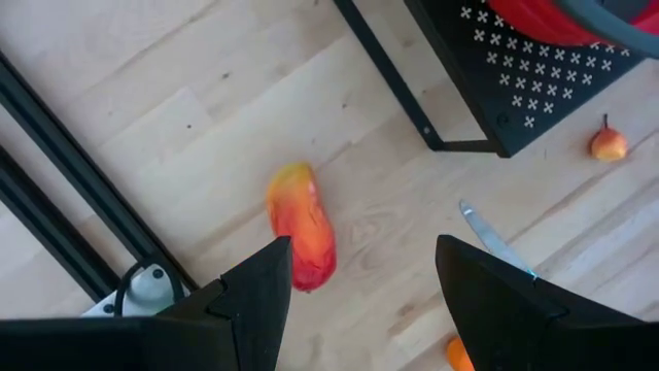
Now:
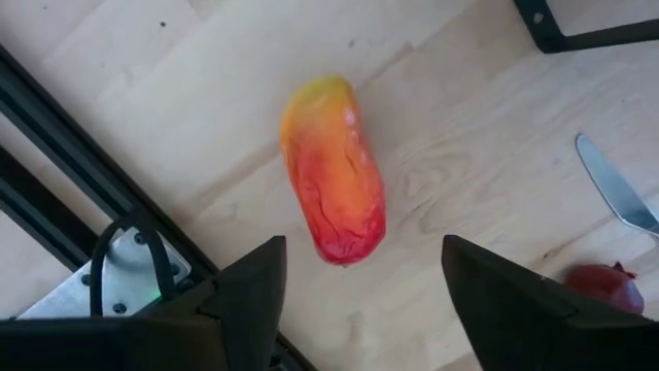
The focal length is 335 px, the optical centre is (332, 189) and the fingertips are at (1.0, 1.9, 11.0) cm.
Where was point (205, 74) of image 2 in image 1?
[214, 159]
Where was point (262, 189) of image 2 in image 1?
[248, 237]
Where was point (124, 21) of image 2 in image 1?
[163, 123]
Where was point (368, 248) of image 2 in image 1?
[324, 277]
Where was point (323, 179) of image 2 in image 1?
[294, 227]
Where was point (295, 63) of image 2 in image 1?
[275, 152]
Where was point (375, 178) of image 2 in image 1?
[328, 227]
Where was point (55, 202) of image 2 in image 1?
[89, 247]
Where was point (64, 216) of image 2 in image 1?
[95, 258]
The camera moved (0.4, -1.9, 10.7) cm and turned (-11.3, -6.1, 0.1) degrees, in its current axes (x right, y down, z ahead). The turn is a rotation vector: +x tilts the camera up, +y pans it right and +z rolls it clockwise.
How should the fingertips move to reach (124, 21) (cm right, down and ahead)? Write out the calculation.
Same point in image 1: (163, 123)
Lens distortion: small
Without the rotation = (163, 123) rotated by (11.3, 6.1, -0.1) degrees = (197, 56)
Shift in x = 197 - 124 = 73 px
Pixels from centre = 197 - 332 = -135 px
Depth = (focal length × move right - pixels from centre × move ahead) / shift = (335 × 0.4 - (-135) × 10.7) / 73 = (134 - (-1444.5)) / 73 = 1578.5 / 73 = 21.6 cm
Right of the camera ≈ -13.7 cm
Down from the camera ≈ -11.0 cm
From the fingertips = (right, down, depth) - fingertips = (-13.7, -11.0, 21.6) - (1.0, 1.9, 11.0) = (-14.7, -12.9, 10.6) cm
Is that point where the fingertips would close? no
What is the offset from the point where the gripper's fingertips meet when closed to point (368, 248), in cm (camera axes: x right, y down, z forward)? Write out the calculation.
Same point in image 1: (324, 277)
Lens distortion: small
Without the rotation = (324, 277) rotated by (11.3, 6.1, -0.1) degrees = (360, 209)
Shift in y = 209 - 248 = -39 px
Pixels from centre = 209 - 189 = 20 px
Depth = (focal length × move down - pixels from centre × move ahead) / shift = (335 × (-1.9) - 20 × 10.7) / (-39) = (-636.5 - 214) / (-39) = -850.5 / (-39) = 21.8 cm
Right of the camera = (x - centre x) × depth / focal length = (368 - 332) × 21.8 / 335 = 2.3 cm
Down from the camera = (y - centre y) × depth / focal length = (248 - 189) × 21.8 / 335 = 3.8 cm
From the fingertips = (right, down, depth) - fingertips = (2.3, 3.8, 21.8) - (1.0, 1.9, 11.0) = (1.3, 1.9, 10.8) cm
Is that point where the fingertips would close? no
